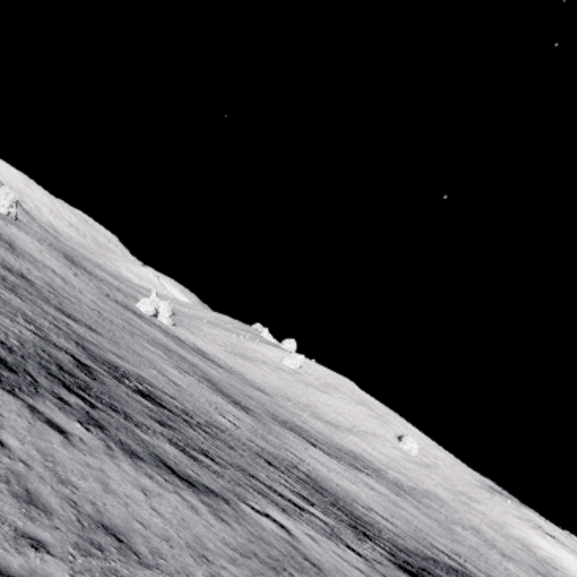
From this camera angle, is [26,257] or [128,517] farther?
[26,257]

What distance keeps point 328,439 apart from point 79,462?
159 ft

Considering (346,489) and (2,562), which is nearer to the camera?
(2,562)

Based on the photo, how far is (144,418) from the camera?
63.3 ft

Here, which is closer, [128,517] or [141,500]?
[128,517]

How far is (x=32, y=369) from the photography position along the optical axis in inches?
646

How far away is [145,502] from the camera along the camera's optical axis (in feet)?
38.9

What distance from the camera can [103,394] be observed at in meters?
18.9

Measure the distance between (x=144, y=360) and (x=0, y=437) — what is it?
2415cm

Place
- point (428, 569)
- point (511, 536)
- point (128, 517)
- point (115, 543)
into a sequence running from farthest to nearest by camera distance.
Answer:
point (511, 536) > point (428, 569) > point (128, 517) > point (115, 543)

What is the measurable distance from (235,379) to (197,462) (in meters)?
43.0

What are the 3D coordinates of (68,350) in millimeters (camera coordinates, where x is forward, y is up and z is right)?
(22562, -2814, -9710)

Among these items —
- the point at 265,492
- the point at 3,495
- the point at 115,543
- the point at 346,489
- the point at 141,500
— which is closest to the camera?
the point at 3,495

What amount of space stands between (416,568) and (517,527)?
55012 mm

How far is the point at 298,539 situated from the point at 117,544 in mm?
8773

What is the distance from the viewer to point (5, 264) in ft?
122

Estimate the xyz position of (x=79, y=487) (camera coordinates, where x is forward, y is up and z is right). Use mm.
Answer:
(10491, -4127, -4282)

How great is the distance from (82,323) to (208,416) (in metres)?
11.0

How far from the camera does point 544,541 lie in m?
68.2

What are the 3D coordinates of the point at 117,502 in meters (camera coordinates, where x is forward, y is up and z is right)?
(10.94, -4.61, -3.66)

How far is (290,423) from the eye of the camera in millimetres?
51225

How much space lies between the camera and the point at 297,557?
14.7 meters

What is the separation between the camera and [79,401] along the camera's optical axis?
1630cm
